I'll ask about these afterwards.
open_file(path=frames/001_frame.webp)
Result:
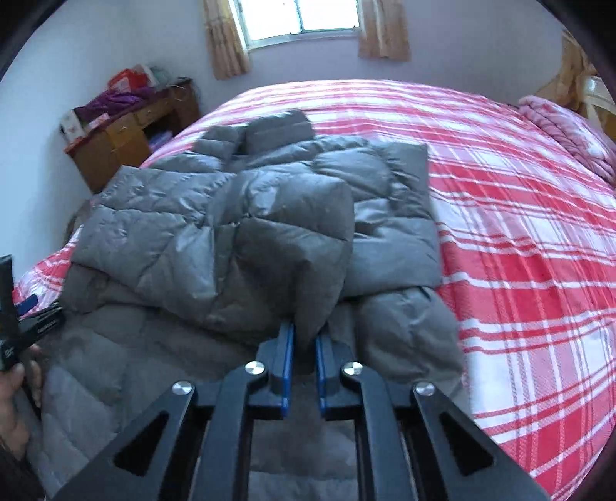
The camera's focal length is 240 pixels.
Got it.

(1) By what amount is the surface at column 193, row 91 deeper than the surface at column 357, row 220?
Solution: 142.6 cm
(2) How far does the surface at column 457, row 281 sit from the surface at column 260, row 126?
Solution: 32.7 cm
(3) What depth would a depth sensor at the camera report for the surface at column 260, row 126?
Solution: 31.1 cm
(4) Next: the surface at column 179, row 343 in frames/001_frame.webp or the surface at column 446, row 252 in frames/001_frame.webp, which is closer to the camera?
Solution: The surface at column 179, row 343 in frames/001_frame.webp
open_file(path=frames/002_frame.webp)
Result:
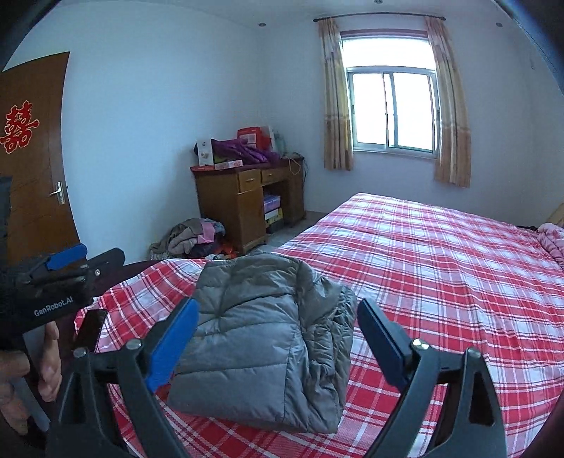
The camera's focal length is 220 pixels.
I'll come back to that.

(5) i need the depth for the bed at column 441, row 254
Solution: 60.1 cm
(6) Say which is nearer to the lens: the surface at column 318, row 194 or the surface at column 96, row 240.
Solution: The surface at column 96, row 240
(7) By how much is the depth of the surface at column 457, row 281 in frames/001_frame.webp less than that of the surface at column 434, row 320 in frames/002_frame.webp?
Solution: 19.6 cm
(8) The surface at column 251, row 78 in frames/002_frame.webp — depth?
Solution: 210.1 cm
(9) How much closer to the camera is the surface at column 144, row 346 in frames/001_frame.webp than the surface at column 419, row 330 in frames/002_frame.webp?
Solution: 20.1 cm
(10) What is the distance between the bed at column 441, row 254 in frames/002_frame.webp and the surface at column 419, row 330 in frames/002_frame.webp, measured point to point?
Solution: 41.6 cm
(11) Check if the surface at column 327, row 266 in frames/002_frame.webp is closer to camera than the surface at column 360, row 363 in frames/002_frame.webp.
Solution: No
